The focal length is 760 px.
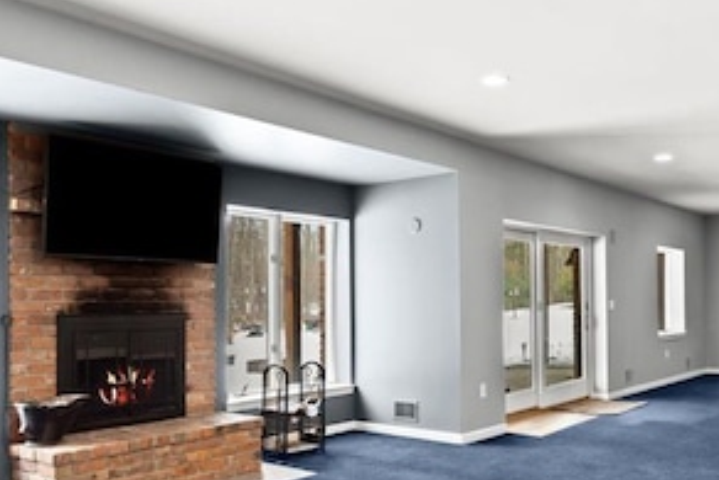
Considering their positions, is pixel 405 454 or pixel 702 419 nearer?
pixel 405 454

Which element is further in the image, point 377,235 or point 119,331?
point 377,235

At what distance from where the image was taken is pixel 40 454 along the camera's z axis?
4.41 meters

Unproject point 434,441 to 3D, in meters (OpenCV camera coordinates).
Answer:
(0.64, 1.70, 6.24)

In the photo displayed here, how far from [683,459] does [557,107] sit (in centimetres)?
277

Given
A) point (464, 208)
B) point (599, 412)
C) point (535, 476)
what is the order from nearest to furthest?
point (535, 476) < point (464, 208) < point (599, 412)

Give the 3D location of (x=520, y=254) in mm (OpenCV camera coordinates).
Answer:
(1707, 163, 7816)

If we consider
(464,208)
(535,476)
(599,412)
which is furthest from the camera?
(599,412)

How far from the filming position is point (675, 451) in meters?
5.66

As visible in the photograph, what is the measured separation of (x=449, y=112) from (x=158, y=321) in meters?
2.54

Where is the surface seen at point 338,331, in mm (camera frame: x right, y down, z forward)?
(-170, 852, 7007)

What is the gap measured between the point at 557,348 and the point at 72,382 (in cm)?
524

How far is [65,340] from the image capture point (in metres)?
4.96

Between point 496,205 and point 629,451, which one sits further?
point 496,205

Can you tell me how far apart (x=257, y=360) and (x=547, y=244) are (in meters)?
3.54

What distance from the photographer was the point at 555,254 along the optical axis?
8.26m

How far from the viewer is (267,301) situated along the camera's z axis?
21.1 feet

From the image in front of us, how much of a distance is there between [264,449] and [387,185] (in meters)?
2.53

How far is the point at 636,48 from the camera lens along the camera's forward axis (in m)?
4.06

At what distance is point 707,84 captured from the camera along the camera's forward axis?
4.71 metres

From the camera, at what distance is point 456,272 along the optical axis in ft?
20.6

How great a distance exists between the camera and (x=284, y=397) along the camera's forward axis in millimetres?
6211

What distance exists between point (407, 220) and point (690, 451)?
119 inches
